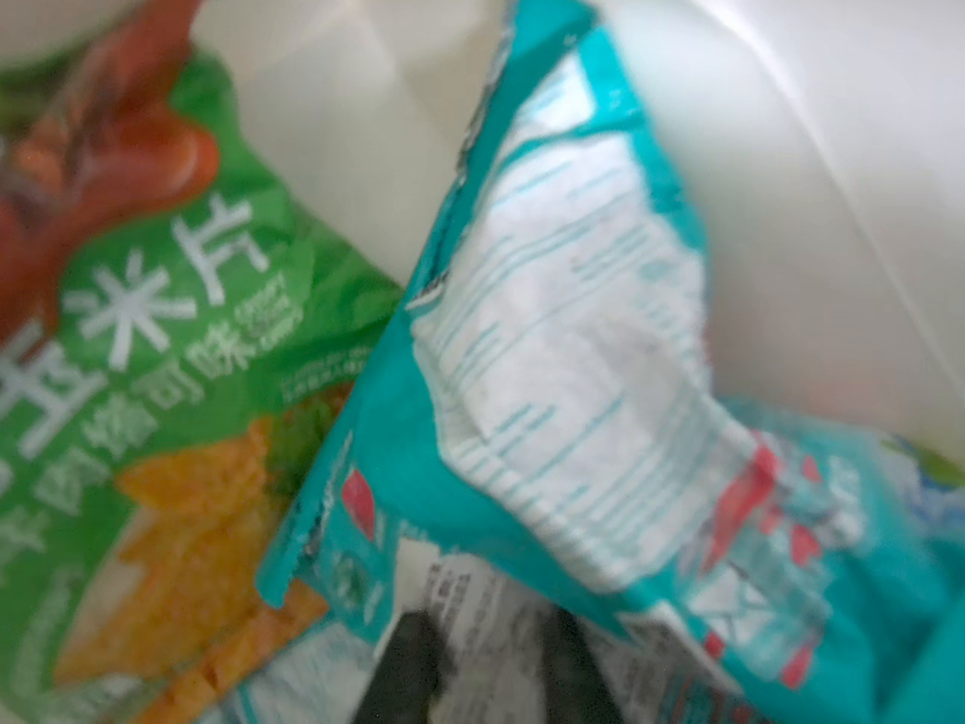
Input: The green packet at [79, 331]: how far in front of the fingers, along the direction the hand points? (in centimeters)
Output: 1.2 cm
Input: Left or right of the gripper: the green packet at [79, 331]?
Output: left
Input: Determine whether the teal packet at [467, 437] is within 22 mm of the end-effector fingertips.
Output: no
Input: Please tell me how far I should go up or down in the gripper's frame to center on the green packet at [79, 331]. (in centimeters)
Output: 5.4 cm up
